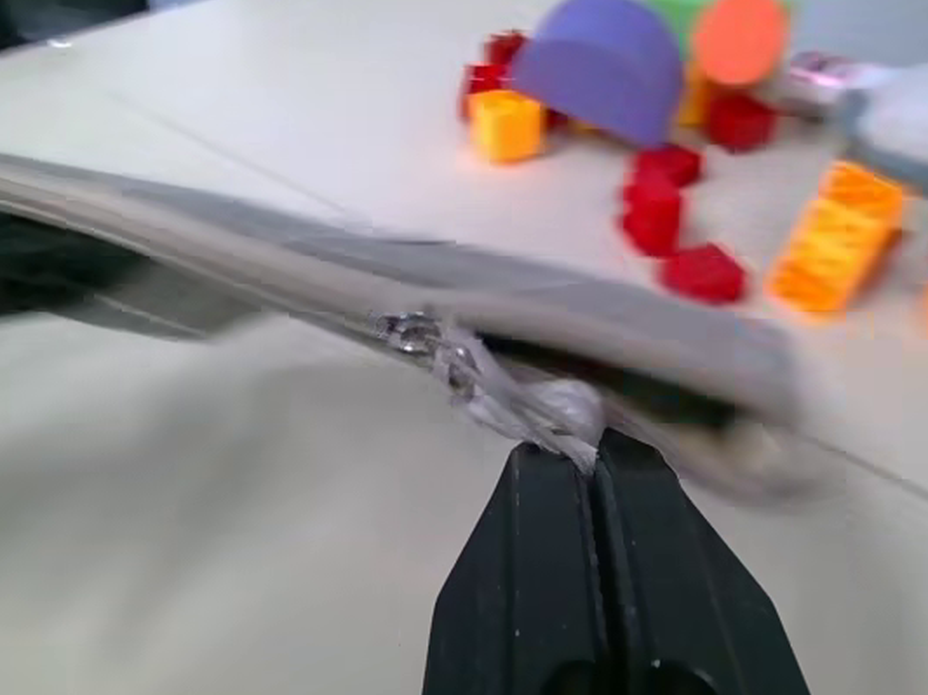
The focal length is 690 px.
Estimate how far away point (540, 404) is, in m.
0.086
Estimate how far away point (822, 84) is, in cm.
41.7
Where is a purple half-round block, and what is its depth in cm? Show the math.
Location: (603, 63)
Endpoints: (538, 31), (682, 92)
Apparent size = √((682 - 538)² + (92 - 31)²) = 156 px
Real size ≈ 8.8 cm
Distance = focal length × real size / apparent size = 690 × 8.8 / 156 = 38.9 cm
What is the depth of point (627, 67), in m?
0.360
